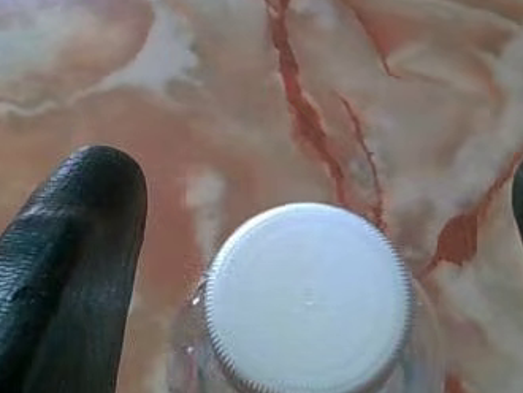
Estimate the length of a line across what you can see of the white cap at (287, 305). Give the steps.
Real span ≈ 2.7 cm
Edge pixels: (205, 305), (411, 305)
Apparent span = 411 - 205 = 206 px
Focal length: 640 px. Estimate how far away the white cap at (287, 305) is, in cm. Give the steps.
Distance = focal length · real span / apparent span = 640 · 2.7 / 206 = 8.4 cm
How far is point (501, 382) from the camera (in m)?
0.204
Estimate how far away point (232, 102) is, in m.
0.257
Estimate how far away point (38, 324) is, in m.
0.063
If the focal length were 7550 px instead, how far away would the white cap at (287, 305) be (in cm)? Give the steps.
Distance = focal length · real span / apparent span = 7550 · 2.7 / 206 = 99.0 cm
